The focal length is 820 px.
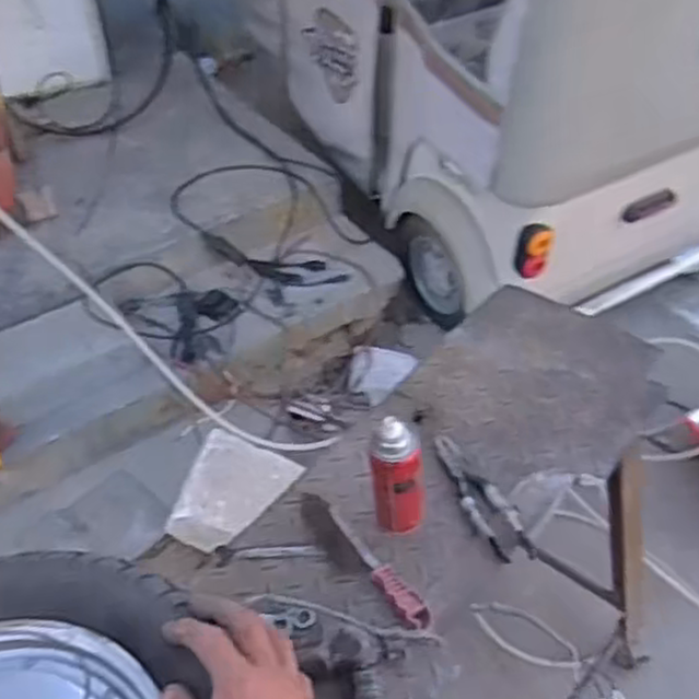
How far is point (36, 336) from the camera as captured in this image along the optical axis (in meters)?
1.91

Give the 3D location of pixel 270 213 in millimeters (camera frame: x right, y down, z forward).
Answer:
(-214, -369, 2218)

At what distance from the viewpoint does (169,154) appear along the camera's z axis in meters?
2.43

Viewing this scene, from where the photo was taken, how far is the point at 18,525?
1.79 metres

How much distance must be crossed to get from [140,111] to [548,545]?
1.78 meters

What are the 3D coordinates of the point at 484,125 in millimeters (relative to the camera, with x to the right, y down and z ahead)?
(297, -496, 1804)

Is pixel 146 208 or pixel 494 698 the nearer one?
pixel 494 698

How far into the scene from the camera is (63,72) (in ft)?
8.51

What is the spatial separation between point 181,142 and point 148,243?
0.56 metres

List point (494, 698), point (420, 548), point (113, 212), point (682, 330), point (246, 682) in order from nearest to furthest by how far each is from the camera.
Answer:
point (246, 682)
point (420, 548)
point (494, 698)
point (113, 212)
point (682, 330)

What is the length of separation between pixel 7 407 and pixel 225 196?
0.82 metres

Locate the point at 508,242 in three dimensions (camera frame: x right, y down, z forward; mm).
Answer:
(380, -257, 1957)

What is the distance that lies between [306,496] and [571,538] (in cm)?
89.3

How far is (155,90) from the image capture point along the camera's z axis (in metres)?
2.56

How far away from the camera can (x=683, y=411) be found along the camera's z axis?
82.24 inches

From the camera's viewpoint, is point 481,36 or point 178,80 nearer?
point 481,36

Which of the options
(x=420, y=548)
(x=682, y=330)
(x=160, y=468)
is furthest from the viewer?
(x=682, y=330)

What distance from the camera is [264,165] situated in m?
2.36

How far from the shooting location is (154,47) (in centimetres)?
256.3

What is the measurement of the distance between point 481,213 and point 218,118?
97.5 centimetres

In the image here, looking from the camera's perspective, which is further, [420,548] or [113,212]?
[113,212]

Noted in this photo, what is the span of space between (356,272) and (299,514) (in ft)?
4.20

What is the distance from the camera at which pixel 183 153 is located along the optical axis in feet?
7.94
